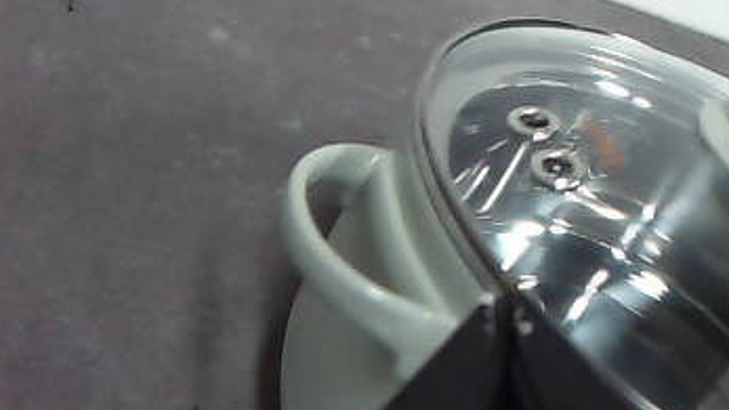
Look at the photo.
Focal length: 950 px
Say whether the arm needs to shift left or right to align with the handle at [393, 318]. Tell me briefly.

Left, judging by the image.

In this picture, how far from the camera is the handle at [393, 318]? (in centimetres) Answer in a sentence.

I'd estimate 23.8 cm.

